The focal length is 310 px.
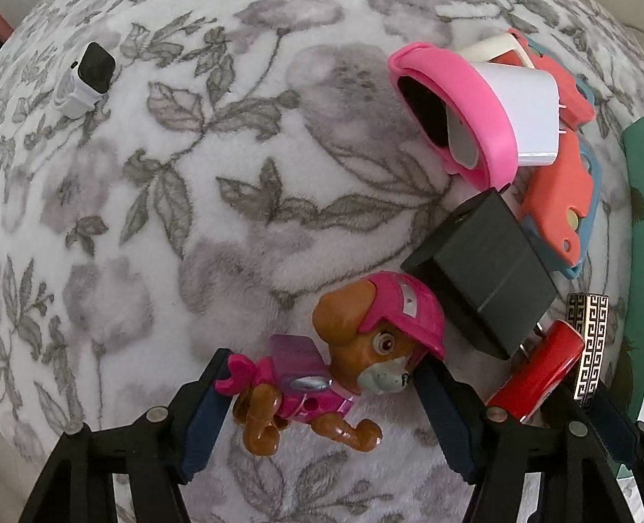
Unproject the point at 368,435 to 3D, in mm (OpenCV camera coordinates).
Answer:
(17, 63, 98)

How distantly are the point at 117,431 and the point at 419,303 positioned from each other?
9.9 centimetres

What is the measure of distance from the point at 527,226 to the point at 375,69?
105 mm

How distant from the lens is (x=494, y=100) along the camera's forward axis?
0.08m

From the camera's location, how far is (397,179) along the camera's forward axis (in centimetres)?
12.6

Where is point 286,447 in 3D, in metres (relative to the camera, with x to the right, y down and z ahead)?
(-0.015, 0.078, 0.112)

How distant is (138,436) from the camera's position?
0.198ft

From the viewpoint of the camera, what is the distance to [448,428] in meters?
0.08

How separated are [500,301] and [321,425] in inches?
2.87

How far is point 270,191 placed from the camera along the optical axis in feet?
0.41

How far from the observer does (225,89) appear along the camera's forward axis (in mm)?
135

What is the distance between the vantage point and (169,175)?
129mm

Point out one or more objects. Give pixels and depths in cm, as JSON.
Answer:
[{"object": "pink-and-brown toy puppy", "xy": [339, 365], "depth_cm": 9.0}, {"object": "flowered blanket", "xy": [175, 181], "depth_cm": 12.9}]

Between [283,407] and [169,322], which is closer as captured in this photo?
[283,407]

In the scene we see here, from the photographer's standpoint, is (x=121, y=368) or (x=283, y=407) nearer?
(x=283, y=407)

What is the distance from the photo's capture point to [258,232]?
0.12 m

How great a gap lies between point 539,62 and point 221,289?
206 millimetres
